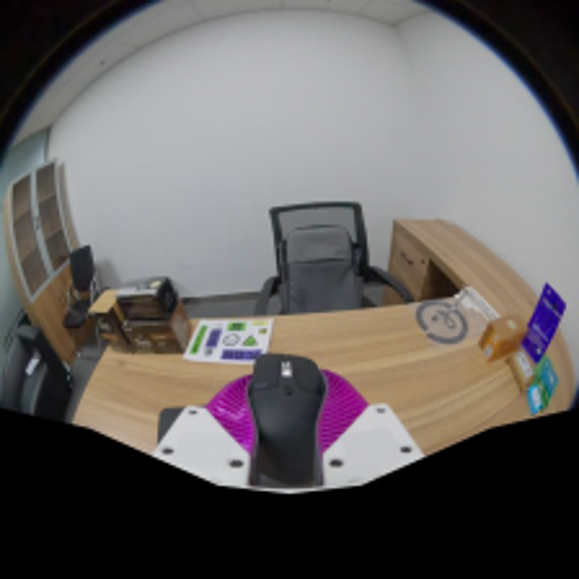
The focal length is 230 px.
[INFO] the spot at (435, 308) vs the spot at (389, 208) farther: The spot at (389, 208)
[INFO] the spot at (432, 399) range from camera: 32.4 cm
[INFO] the spot at (213, 453) vs the spot at (311, 138) closest: The spot at (213, 453)
